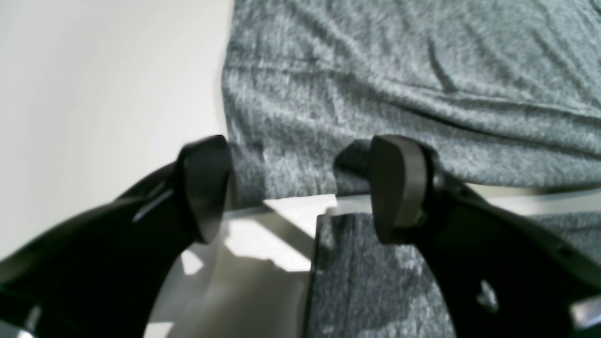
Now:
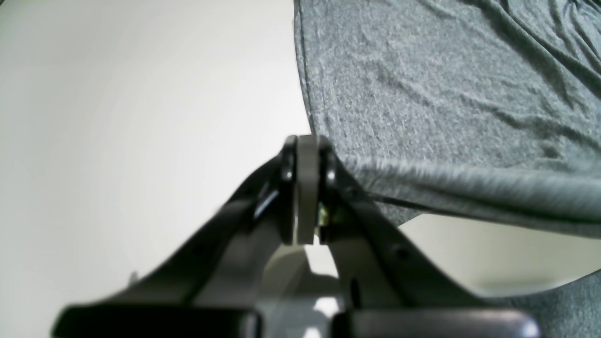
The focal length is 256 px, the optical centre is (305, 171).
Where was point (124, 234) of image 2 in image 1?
[52, 61]
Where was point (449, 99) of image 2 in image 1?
out of view
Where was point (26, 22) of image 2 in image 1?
out of view
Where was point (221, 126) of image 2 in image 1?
out of view
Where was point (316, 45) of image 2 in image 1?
out of view
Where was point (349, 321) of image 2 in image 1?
on the gripper
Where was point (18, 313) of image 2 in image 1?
out of view
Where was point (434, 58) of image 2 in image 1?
out of view
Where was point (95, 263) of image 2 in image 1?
[10, 95]
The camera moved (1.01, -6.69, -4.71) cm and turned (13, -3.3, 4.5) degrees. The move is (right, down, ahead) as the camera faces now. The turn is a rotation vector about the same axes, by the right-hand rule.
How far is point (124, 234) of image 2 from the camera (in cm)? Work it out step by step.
Same point in image 1: (52, 61)
Lens distortion: small
With the camera's turn undone = (52, 61) rotated by (-13, 3.3, -4.5) degrees = (88, 145)
Shift in y = 145 − 234 = -89 px
Pixels from centre = 145 − 171 = -26 px
Depth = (focal length × move down − pixels from centre × move ahead) ÷ shift = (256 × (-6.69) − (-26) × (-4.71)) ÷ (-89) = (-1712.64 − 122.46) ÷ (-89) = -1835.1 ÷ (-89) = 20.6 cm
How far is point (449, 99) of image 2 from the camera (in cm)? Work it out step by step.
Same point in image 1: out of view, so can't triangulate
Depth ≈ 25.5 cm
